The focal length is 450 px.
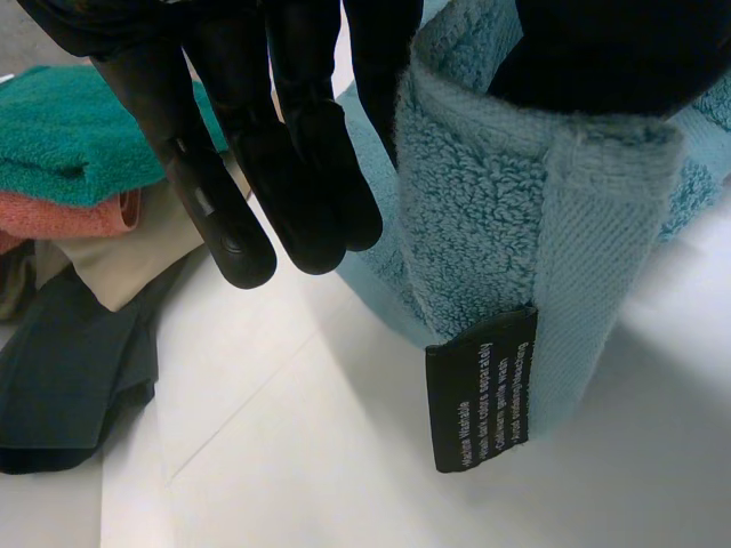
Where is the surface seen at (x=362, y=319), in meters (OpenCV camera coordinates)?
(-0.002, 0.021, 0.232)

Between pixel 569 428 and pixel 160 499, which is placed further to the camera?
pixel 160 499

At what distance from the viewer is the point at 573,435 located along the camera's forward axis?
14.9 centimetres

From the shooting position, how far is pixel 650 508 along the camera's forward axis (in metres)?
0.129

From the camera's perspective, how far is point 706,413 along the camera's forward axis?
0.132 metres

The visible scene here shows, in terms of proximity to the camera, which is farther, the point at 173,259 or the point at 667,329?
the point at 173,259

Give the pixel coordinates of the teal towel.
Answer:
(480, 194)

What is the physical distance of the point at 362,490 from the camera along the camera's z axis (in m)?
0.186

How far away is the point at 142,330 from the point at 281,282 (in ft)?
0.437

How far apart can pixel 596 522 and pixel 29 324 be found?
35.4cm

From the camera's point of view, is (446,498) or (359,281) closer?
(446,498)

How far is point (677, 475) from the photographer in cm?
12.9

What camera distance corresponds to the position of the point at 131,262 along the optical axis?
321 mm

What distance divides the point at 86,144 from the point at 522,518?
0.272 metres

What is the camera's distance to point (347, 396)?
21.4cm

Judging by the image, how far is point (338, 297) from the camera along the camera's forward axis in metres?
0.251

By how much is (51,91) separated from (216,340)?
203 millimetres

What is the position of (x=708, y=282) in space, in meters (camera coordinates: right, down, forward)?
(0.115, 0.002, 0.149)
